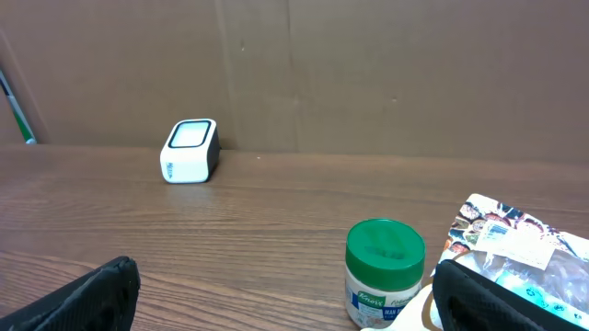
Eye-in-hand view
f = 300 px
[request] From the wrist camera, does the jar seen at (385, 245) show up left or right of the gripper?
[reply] right
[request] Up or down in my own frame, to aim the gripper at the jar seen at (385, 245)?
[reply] down
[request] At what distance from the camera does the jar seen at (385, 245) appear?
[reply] 249 mm
